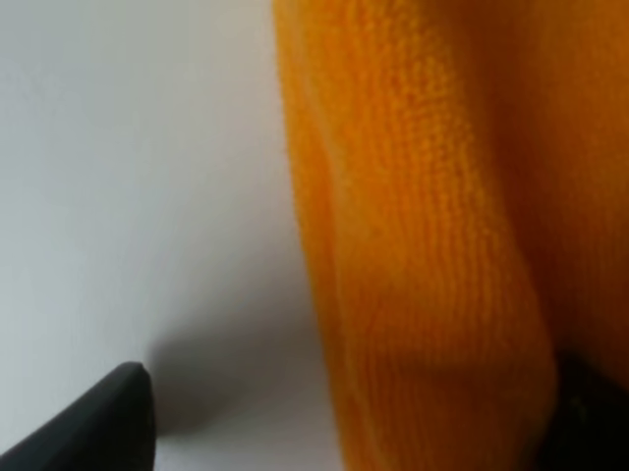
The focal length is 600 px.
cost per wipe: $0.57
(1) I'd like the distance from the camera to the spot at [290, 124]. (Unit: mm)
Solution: Depth: 111 mm.
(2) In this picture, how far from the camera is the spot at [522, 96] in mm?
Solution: Maybe 104 mm.
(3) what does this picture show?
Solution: a blurry close-up of an orange cloth on a whitish surface, with dark gripper tips at the bottom edge.
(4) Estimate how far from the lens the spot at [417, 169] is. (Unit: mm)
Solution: 89 mm.
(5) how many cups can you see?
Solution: none at all
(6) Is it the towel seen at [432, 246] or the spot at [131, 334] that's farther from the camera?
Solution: The spot at [131, 334], by depth.
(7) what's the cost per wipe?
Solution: it's $0.57 per wipe.
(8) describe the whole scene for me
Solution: a bright orange, ribbed cloth lies over a pale, smooth surface, filling the right side of the view. dark gripper fingertips poke in at the bottom left and bottom right, and there's a soft shadow on the surface. the picture is a bit blurry.
